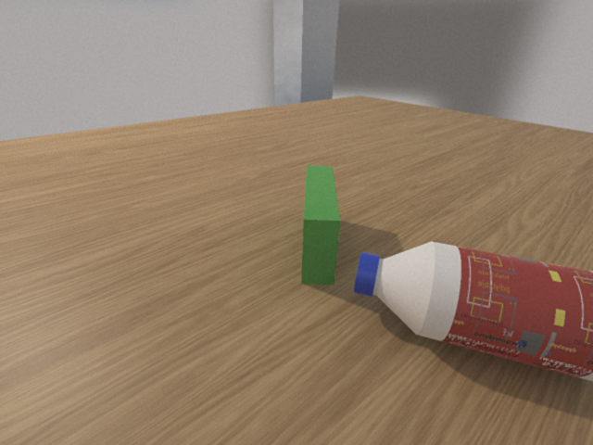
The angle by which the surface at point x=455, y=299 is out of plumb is 33°.
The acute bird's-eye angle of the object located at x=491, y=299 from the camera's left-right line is 19°.
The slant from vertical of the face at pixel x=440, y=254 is 83°.
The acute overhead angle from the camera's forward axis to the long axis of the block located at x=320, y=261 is 2°.
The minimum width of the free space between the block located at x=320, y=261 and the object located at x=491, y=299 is 0.019 m.
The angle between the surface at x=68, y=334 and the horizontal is 0°.
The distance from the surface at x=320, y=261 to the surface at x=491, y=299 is 0.117 m.
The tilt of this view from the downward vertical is 59°.
